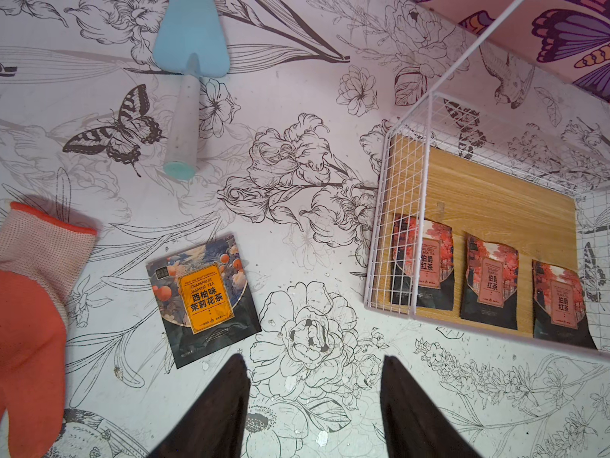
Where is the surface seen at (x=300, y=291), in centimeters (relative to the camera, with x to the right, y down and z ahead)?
(-0.5, 6.0, 26.3)

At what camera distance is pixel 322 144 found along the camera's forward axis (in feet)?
0.961

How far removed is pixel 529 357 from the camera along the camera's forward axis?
306 millimetres

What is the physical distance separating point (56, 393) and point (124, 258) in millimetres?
102

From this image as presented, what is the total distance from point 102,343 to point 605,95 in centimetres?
78.4

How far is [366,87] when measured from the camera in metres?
0.317

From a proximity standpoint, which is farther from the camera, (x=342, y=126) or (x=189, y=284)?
(x=342, y=126)

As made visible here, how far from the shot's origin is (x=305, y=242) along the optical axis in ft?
0.891

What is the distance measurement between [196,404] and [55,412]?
224 mm

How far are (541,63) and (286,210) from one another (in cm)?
49.0

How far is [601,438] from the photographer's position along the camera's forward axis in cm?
30.9

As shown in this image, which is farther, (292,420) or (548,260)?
(548,260)

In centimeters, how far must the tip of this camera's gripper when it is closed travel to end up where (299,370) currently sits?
17.5

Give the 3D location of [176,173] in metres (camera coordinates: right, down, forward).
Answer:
(-0.111, -0.045, 0.229)

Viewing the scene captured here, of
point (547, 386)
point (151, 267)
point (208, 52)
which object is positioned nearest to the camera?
point (151, 267)

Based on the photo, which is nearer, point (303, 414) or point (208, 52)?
point (303, 414)

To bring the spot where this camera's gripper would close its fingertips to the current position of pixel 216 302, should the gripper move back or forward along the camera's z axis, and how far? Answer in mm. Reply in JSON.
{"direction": "forward", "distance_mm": 145}

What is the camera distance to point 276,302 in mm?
257

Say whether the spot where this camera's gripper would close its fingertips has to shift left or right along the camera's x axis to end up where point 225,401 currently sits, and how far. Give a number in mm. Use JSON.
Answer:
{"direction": "left", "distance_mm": 27}

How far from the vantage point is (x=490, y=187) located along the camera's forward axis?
0.318 meters

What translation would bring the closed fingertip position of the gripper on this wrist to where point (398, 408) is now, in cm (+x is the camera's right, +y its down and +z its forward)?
(2.4, 0.1, -2.0)

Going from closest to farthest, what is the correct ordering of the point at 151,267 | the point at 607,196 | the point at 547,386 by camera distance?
the point at 151,267 → the point at 547,386 → the point at 607,196

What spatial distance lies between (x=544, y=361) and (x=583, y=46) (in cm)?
43.4

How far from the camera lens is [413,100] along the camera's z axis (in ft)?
1.080

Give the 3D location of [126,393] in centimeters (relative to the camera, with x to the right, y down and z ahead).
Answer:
(-14.8, 12.8, 22.3)

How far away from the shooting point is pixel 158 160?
25.5cm

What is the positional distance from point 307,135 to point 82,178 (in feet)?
0.710
